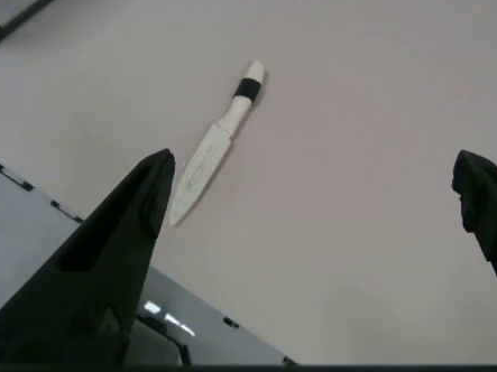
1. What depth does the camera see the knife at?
36.7 cm
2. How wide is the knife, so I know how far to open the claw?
2.9 cm
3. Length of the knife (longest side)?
19.0 cm
